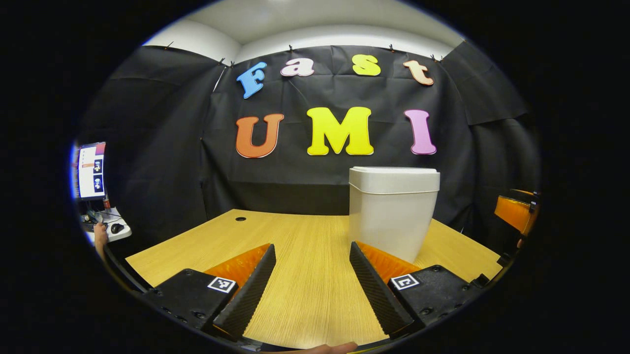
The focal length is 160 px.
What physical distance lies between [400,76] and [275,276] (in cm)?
120.2

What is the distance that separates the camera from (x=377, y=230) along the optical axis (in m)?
0.280

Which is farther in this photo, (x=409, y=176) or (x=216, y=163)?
(x=216, y=163)

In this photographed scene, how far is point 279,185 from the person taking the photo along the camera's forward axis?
2.551 ft

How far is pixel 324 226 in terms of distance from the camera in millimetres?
624

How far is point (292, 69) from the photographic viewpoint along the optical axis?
757 mm

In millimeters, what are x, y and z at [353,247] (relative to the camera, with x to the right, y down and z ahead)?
(40, 78, 141)

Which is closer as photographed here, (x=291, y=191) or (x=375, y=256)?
(x=375, y=256)

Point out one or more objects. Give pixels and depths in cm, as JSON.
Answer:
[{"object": "desktop", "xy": [299, 275], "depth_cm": 30.1}]

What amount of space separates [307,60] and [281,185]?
929 mm

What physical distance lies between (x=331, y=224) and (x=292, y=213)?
9.42 inches

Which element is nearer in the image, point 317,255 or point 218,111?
point 317,255

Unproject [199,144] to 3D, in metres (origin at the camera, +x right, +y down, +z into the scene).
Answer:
(-0.714, -0.245, 0.776)

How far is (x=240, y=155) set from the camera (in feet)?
2.609

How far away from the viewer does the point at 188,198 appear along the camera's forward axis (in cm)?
71.1

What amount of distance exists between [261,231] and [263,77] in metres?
1.014

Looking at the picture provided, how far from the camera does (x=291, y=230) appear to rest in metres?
0.571

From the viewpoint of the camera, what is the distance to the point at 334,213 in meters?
0.771
